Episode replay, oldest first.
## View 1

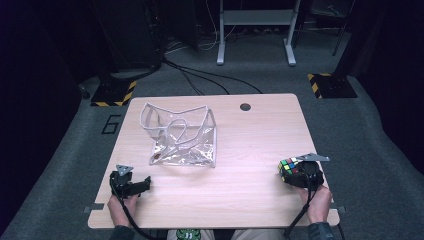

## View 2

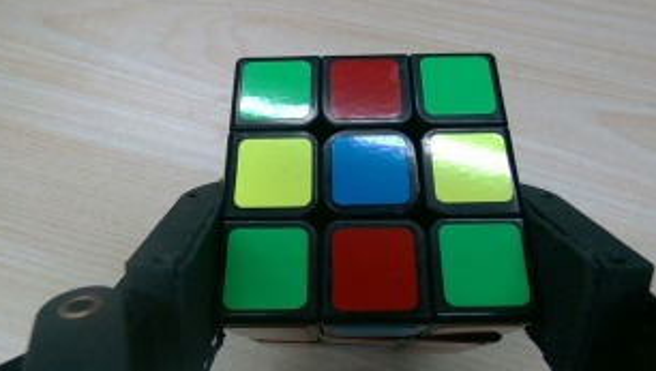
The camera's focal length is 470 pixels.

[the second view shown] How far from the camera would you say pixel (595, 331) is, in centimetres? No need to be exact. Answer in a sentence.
Looking through the camera, pixel (595, 331) is about 7 centimeters away.

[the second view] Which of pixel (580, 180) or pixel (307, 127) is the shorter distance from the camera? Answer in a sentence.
Looking at pixel (580, 180) and pixel (307, 127), what sits nearer the lens is pixel (307, 127).

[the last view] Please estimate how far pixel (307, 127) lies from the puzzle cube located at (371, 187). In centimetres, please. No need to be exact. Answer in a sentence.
The straight-line distance between pixel (307, 127) and the puzzle cube located at (371, 187) is 2 centimeters.

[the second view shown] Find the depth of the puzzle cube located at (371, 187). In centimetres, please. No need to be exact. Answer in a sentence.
The puzzle cube located at (371, 187) appears at a camera distance of 9 centimeters.

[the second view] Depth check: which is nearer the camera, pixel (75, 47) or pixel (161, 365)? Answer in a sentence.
Of pixel (75, 47) and pixel (161, 365), nearest the camera position is pixel (161, 365).

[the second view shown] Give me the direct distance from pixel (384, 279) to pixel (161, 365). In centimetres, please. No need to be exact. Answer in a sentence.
The segment joining pixel (384, 279) and pixel (161, 365) has a length of 4 centimeters.

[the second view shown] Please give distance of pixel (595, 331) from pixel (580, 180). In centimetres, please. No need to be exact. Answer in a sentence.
The Euclidean distance from pixel (595, 331) to pixel (580, 180) measures 12 centimeters.

